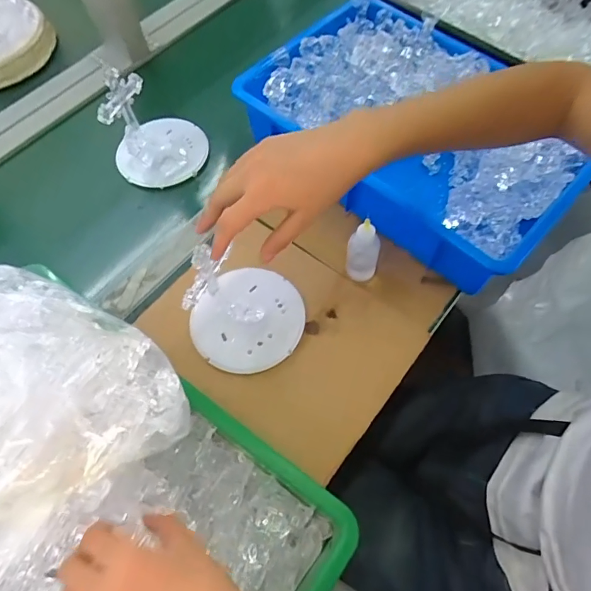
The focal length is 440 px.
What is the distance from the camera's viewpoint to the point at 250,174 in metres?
0.324

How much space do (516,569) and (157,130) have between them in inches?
28.20

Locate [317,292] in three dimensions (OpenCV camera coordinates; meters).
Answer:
(0.030, -0.003, 0.566)

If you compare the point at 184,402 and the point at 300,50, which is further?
the point at 300,50

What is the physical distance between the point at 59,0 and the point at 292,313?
2.337 feet

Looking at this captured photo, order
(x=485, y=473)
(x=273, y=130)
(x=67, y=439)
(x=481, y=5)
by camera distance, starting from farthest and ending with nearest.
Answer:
1. (x=481, y=5)
2. (x=273, y=130)
3. (x=485, y=473)
4. (x=67, y=439)

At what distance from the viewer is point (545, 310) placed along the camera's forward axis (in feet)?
2.590

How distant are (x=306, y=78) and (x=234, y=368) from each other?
1.306 feet

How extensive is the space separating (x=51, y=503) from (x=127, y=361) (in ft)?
0.337

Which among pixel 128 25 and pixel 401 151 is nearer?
pixel 401 151

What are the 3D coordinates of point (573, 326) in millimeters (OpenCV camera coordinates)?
(533, 60, 813)

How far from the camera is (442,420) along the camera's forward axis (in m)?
0.559

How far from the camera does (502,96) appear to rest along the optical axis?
347 millimetres

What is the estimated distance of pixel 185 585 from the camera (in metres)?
0.271

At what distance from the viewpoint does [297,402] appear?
1.572ft

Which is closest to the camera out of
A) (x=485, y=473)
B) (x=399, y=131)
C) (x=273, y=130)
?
(x=399, y=131)

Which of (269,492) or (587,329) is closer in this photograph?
(269,492)

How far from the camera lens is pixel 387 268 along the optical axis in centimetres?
53.7

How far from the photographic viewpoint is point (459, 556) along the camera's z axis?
46.3 cm

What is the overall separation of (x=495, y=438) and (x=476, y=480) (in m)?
0.055

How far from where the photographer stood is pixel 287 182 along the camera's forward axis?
32.2cm

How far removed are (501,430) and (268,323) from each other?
304 mm

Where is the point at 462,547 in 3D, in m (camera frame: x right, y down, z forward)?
(0.185, 0.279, 0.466)
